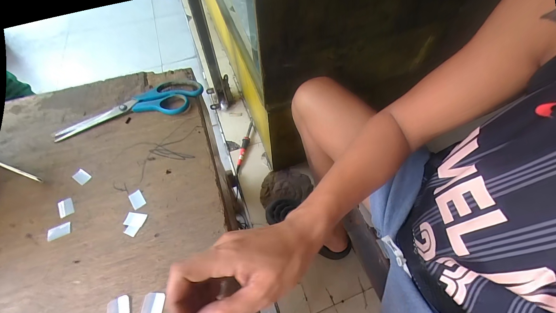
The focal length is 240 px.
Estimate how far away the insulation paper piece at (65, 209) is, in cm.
30.4
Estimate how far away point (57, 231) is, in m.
0.28
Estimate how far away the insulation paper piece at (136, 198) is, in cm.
31.1
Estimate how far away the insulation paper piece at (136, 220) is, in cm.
29.5
